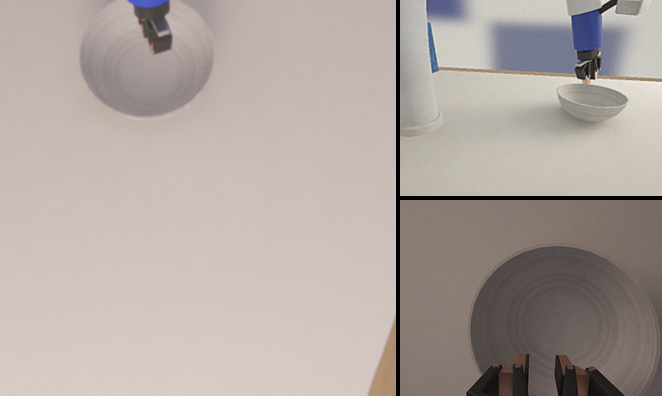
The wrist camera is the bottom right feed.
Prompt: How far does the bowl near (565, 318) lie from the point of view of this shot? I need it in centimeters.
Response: about 24.3 centimeters

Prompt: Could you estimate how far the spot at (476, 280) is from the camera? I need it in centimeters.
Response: about 27.3 centimeters

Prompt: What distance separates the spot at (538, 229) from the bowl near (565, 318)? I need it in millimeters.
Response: about 112 millimeters

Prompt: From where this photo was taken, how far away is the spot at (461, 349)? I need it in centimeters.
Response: about 29.2 centimeters

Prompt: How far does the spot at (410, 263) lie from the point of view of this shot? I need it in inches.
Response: about 11.7 inches

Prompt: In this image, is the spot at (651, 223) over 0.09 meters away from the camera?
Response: yep

